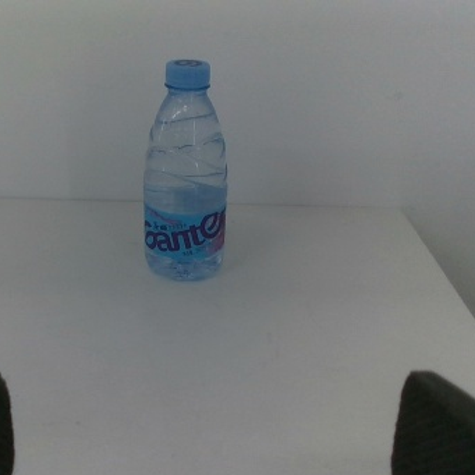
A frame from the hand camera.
Operator: Estimate how far from the lens the bottle is.
[A] 28.4 inches [B] 18.7 inches
Robot: [B] 18.7 inches
